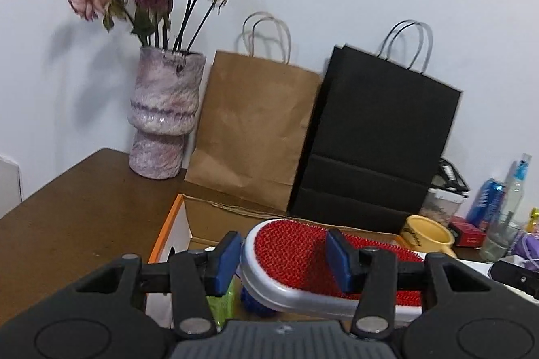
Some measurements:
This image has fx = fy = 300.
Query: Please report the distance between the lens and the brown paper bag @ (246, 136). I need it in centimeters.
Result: Roughly 55.6 cm
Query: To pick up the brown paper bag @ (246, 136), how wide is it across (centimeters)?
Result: Roughly 20.6 cm
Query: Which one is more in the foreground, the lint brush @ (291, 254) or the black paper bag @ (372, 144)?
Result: The lint brush
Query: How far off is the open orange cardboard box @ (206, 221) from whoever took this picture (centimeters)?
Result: Roughly 39.5 cm
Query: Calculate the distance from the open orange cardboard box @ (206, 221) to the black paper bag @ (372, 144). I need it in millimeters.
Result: Roughly 312 mm
